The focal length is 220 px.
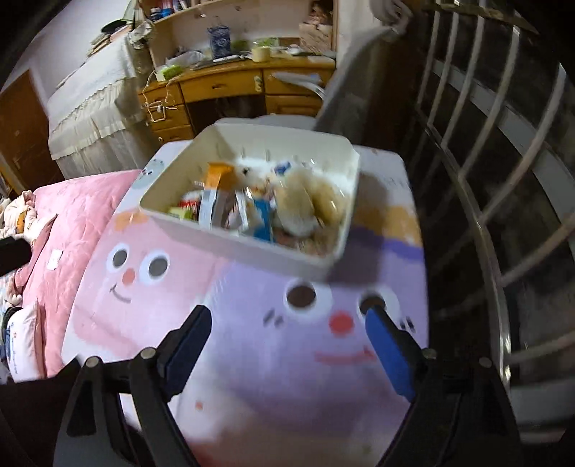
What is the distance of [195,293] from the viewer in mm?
308

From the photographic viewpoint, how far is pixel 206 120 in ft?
4.136

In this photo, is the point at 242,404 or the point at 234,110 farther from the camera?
the point at 234,110

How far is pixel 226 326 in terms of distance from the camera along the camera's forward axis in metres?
0.281

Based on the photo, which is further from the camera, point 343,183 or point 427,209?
point 427,209

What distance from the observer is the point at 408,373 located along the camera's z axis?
0.217 feet

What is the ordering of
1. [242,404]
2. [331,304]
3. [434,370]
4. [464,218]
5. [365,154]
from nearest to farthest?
1. [434,370]
2. [242,404]
3. [331,304]
4. [464,218]
5. [365,154]

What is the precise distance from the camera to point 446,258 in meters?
0.386

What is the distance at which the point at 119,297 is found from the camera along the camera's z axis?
30.4cm

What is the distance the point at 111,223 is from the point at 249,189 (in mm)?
373

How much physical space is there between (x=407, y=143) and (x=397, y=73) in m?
0.268

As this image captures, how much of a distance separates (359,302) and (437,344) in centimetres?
26.5

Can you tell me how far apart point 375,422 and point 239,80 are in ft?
4.328

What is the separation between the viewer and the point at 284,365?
25.3cm

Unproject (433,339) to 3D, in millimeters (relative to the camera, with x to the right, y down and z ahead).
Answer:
(321, 203, 378)

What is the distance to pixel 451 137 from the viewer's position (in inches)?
14.13

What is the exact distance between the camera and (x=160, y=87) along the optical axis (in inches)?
34.07

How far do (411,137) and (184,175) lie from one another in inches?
26.84

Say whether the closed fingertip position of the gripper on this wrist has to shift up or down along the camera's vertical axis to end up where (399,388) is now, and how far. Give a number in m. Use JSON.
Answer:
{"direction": "down", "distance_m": 0.022}

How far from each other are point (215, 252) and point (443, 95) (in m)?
0.640

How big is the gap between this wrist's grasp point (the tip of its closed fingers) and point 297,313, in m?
0.168

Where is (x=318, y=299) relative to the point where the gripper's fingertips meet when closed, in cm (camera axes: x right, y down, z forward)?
(4.1, 3.5, 16.7)

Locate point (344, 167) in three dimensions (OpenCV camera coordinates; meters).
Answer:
(0.106, -0.154, 0.394)

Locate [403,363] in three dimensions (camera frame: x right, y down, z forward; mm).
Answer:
(46, 47, 71)

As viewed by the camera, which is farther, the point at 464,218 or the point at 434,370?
the point at 464,218

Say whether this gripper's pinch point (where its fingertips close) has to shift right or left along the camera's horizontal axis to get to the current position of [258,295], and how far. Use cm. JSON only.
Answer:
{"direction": "left", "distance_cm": 4.3}

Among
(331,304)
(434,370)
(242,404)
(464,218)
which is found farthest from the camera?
(464,218)
